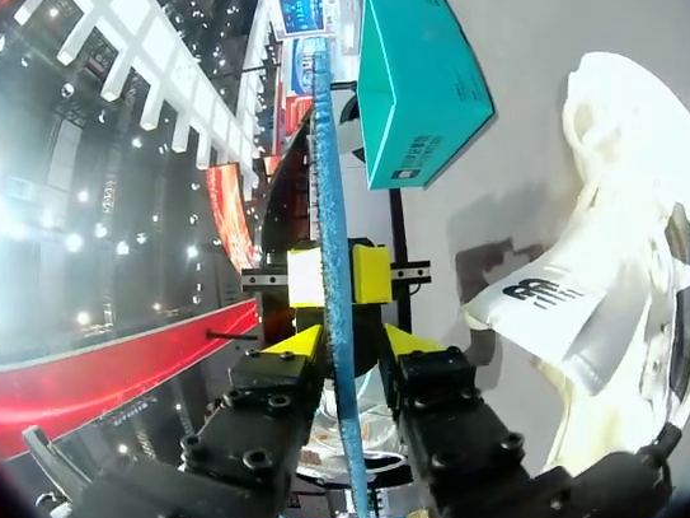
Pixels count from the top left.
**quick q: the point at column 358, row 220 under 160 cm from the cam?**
no

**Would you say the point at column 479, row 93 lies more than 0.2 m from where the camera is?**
yes

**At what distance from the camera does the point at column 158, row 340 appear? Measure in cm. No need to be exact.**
I'd say 456 cm.

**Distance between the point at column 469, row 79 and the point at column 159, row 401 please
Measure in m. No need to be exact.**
It's about 7.01 m.

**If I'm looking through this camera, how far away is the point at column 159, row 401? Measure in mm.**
The camera is 4417 mm from the point at column 159, row 401.

